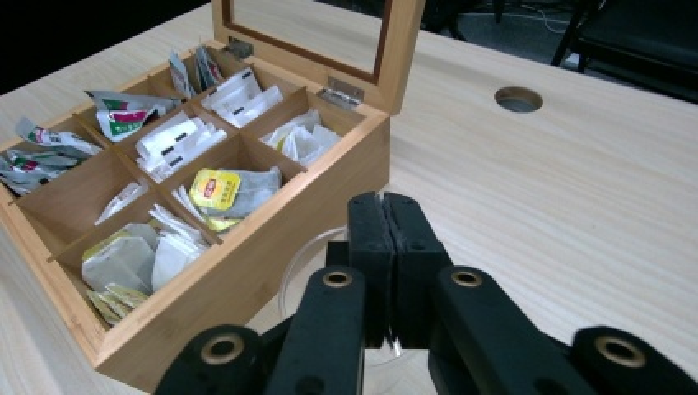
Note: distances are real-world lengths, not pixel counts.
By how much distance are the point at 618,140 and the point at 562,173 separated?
3.06 inches

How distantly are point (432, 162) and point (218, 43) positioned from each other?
246mm

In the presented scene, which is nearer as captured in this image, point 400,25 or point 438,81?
point 400,25

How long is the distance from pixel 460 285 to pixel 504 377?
0.075ft

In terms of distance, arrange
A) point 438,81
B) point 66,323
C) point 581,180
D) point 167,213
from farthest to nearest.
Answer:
1. point 438,81
2. point 581,180
3. point 167,213
4. point 66,323

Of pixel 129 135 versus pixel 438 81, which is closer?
pixel 129 135

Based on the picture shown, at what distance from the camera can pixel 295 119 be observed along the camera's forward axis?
0.298m

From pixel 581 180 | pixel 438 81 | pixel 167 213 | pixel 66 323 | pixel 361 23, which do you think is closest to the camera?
pixel 66 323

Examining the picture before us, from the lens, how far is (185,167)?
0.245 m

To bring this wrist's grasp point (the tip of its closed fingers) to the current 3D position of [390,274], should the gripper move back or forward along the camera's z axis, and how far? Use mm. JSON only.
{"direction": "back", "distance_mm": 33}

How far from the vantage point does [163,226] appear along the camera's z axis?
0.228 meters

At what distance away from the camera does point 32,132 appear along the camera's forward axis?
276 mm

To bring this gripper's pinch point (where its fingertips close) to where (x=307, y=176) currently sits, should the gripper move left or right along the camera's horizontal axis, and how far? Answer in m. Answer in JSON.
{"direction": "left", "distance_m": 0.035}

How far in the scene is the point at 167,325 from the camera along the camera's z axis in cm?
18.6

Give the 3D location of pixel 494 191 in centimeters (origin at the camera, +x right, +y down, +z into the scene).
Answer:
(12.6, -0.5, 30.8)

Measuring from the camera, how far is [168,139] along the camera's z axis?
0.936ft

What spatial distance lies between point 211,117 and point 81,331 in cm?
17.1

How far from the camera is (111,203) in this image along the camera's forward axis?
0.277 meters

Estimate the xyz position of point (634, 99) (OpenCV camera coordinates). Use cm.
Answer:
(30.3, -10.3, 37.5)

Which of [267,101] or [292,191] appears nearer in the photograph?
[292,191]

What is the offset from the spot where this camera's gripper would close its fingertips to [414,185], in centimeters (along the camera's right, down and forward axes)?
(5.0, -1.7, 20.7)

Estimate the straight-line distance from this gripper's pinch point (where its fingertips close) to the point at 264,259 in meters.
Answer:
0.134

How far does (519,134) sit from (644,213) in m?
0.123

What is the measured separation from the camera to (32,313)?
26.6 cm

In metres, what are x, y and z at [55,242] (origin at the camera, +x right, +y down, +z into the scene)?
(-0.197, 0.031, 0.239)

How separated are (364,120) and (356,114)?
14 mm

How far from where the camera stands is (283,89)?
1.037ft
